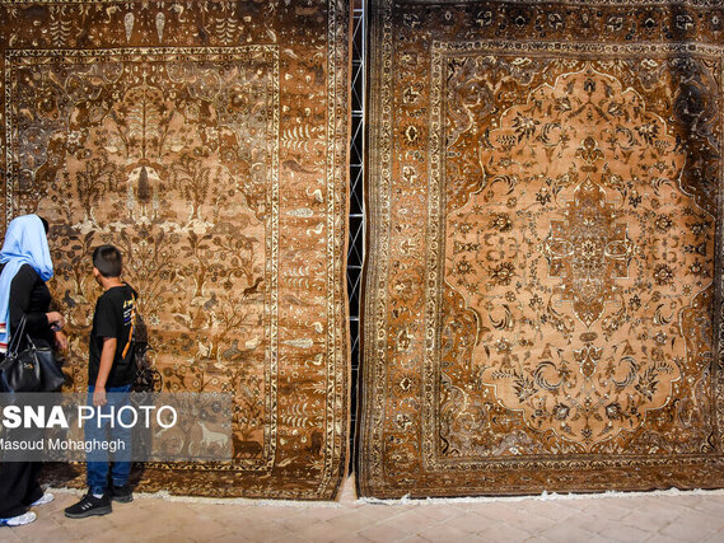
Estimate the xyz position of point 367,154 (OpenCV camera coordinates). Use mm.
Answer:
(33, -781, 3794)

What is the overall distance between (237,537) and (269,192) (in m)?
2.09

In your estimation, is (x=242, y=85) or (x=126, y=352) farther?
(x=242, y=85)

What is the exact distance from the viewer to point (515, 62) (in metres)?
3.86

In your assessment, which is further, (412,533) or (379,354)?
(379,354)

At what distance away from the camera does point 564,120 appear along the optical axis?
3896 mm

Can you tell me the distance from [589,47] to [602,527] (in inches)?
119

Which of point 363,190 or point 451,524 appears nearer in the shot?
point 451,524

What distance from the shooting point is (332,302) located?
378 cm

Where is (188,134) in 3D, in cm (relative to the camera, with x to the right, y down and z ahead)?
(-117, -93, 382)

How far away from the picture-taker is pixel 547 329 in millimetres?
3891

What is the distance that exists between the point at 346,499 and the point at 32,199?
288 centimetres

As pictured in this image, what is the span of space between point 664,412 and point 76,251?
13.7ft

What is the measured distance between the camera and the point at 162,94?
3.82 metres

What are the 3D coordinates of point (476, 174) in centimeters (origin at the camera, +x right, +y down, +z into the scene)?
(77, -65, 386)

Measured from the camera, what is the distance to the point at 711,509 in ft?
10.8

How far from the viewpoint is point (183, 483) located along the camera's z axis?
351cm

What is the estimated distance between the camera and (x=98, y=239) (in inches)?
151

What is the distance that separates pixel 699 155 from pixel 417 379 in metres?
2.48

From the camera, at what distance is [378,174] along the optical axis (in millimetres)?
3791

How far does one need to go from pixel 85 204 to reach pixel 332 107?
1.80m
